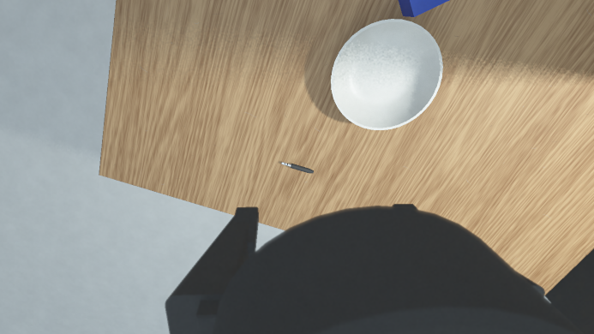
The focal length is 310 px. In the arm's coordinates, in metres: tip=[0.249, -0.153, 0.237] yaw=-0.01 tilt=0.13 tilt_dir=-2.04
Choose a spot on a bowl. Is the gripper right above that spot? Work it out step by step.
Bowl: at (387, 74)
Where the gripper would land: (306, 84)
Gap right in the image ≈ 0.097 m
Gap up in the image ≈ 0.012 m
Image right, in the arm's axes = (cos(yaw), sin(yaw)) = (cos(-0.01), sin(-0.01)) = (1.000, -0.010)
Image up, in the arm's axes = (-sin(yaw), cos(yaw)) = (0.010, 1.000)
Move = gap right · image right + gap up · image up = 0.097 · (1.000, -0.010) + 0.012 · (0.010, 1.000) = (0.097, 0.011) m
Goal = tip + move = (0.249, -0.153) + (0.097, 0.011) = (0.346, -0.142) m
Length of the move = √(0.097² + 0.011²) = 0.098 m
Lined up (within 0.02 m)? 0.098 ≥ 0.02, so no
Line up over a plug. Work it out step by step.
Plug: at (298, 168)
Where the gripper would land: (306, 84)
Gap right in the image ≈ -0.008 m
Gap up in the image ≈ -0.114 m
Image right, in the arm's axes = (cos(yaw), sin(yaw)) = (cos(-0.01), sin(-0.01)) = (1.000, -0.010)
Image up, in the arm's axes = (-sin(yaw), cos(yaw)) = (0.010, 1.000)
Move = gap right · image right + gap up · image up = -0.008 · (1.000, -0.010) + (-0.114) · (0.010, 1.000) = (-0.009, -0.114) m
Goal = tip + move = (0.249, -0.153) + (-0.009, -0.114) = (0.240, -0.267) m
Length of the move = √((-0.009)² + (-0.114)²) = 0.114 m
Lined up before moving (within 0.02 m)? 0.114 ≥ 0.02, so no
